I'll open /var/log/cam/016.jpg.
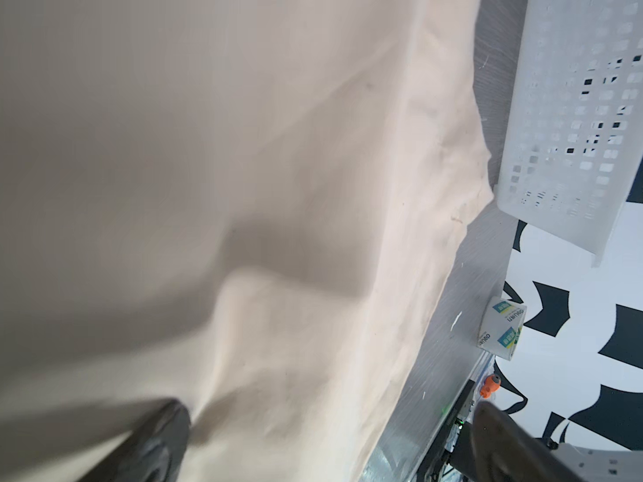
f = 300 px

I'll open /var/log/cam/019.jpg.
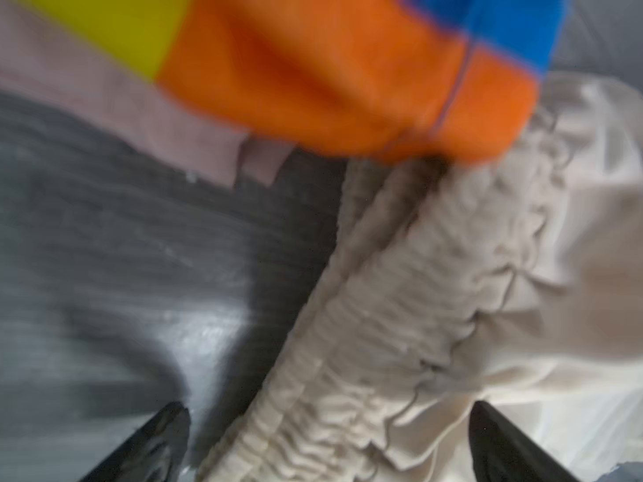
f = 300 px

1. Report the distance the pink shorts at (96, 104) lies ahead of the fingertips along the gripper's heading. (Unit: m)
~0.014 m
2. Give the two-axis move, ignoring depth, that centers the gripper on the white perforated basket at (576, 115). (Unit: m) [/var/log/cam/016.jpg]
0.214 m right, 0.074 m up
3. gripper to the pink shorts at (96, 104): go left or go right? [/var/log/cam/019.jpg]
left
